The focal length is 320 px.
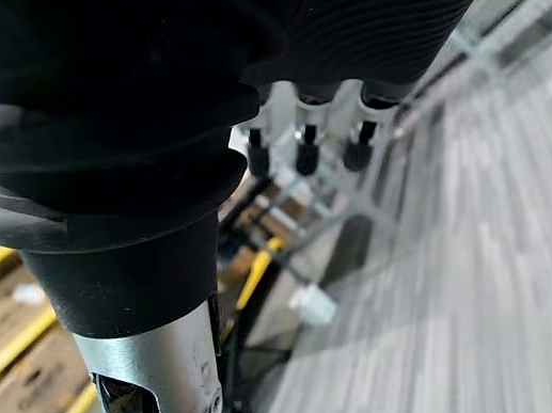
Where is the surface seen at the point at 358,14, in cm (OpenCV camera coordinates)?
(1.6, -3.8, 6.4)

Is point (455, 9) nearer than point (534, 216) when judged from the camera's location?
Yes

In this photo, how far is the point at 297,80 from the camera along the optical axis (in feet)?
0.266

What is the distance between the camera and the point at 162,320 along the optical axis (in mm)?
62

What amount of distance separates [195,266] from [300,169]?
17.1 centimetres

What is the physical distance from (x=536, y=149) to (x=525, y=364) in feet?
2.381

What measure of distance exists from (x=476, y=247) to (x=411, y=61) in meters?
1.076

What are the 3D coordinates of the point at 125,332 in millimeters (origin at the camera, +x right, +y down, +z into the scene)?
(-28, 24, 59)

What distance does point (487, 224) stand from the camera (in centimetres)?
101.0

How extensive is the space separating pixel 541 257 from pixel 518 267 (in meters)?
0.055

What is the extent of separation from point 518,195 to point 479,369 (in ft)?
1.795

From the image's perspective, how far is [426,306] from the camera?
3.214ft

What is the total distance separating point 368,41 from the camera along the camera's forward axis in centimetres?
7.0

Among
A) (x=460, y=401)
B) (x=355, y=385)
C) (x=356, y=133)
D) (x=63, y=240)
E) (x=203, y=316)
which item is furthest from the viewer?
(x=355, y=385)

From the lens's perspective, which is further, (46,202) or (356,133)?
(356,133)

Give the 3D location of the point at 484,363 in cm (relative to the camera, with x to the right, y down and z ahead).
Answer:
(45.6, 34.5, 72.2)

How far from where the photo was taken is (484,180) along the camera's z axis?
3.867ft

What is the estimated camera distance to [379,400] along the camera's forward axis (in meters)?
0.880

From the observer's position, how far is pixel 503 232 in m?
0.936

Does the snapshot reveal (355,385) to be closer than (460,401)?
No

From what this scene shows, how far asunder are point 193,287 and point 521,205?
44.84 inches

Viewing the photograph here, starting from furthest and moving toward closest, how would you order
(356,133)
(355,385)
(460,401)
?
(355,385)
(460,401)
(356,133)

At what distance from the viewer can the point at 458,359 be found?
30.65 inches
